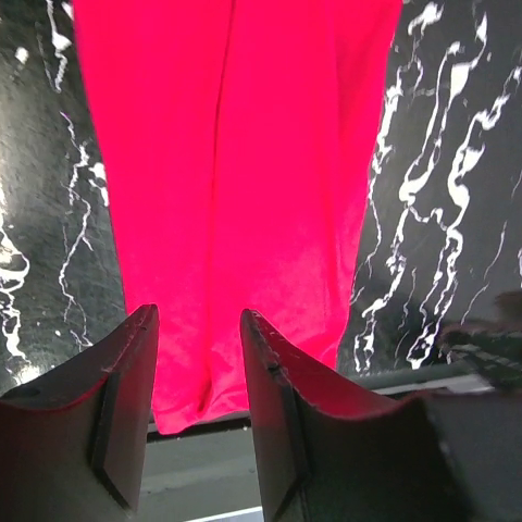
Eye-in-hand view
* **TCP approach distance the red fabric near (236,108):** 14.5 cm
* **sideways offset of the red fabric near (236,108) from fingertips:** right: 1.9 cm
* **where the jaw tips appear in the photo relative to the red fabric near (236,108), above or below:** below
